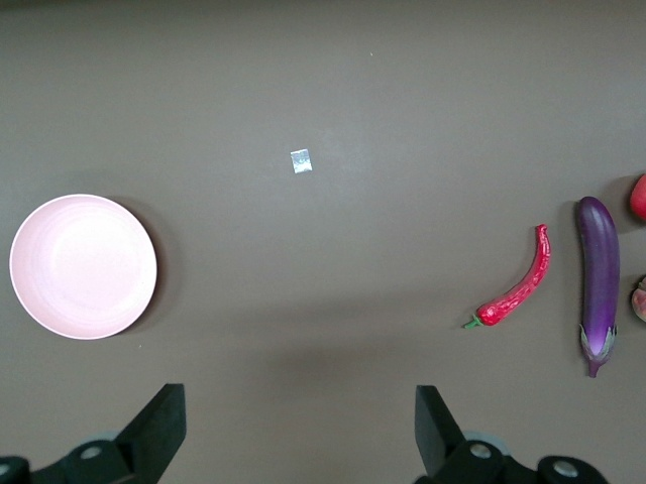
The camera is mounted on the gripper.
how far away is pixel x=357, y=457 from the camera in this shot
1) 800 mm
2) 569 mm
2
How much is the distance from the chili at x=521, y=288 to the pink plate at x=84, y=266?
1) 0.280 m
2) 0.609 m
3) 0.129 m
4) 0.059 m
2
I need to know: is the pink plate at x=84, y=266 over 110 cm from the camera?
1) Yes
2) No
2
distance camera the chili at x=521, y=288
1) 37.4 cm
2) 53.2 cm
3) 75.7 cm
2
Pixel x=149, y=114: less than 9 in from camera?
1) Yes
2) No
2
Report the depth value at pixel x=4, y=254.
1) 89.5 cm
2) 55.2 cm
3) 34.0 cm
2
